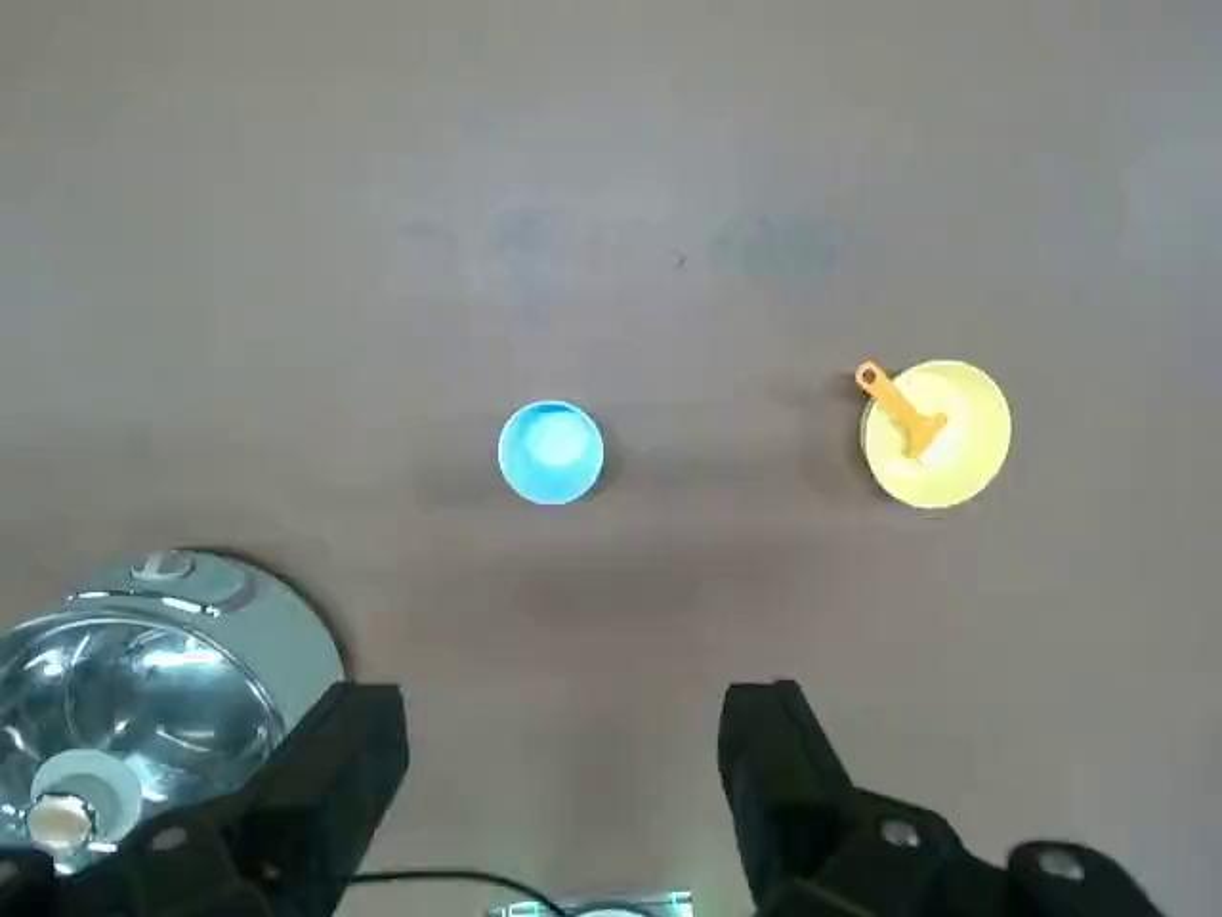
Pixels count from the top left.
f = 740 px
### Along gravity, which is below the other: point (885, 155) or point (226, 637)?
point (885, 155)

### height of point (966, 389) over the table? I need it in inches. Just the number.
0.9

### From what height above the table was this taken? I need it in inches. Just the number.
24.2

